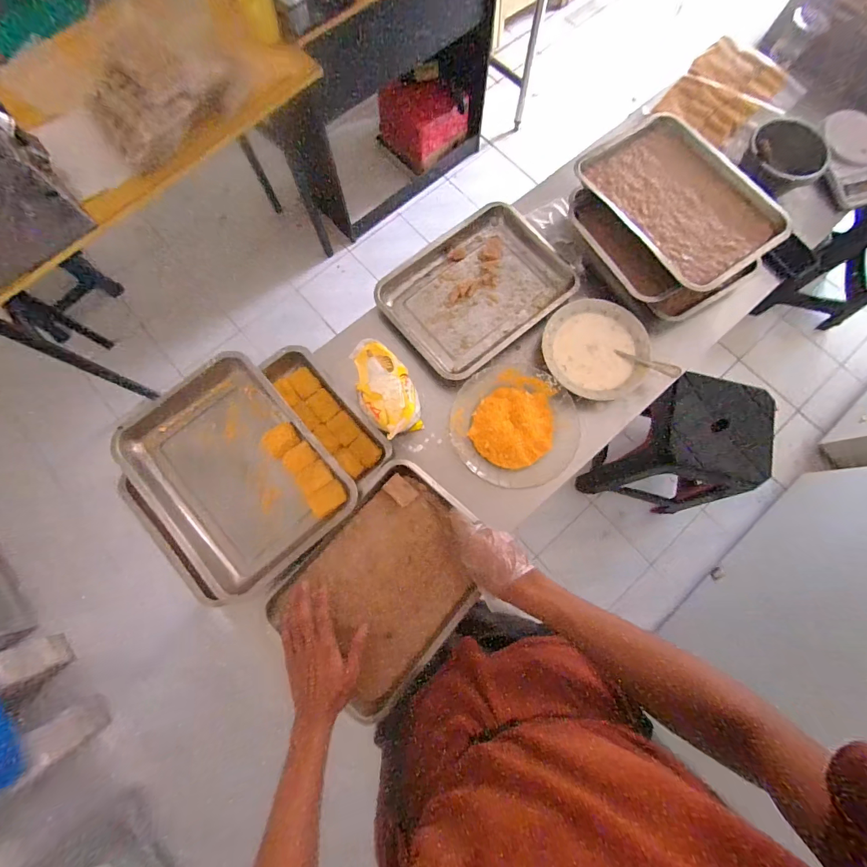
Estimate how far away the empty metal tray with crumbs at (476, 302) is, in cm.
74.1
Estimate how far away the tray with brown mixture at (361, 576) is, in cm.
61.0
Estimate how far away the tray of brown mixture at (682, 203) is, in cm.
69.7
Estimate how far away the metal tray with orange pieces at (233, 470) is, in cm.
60.6
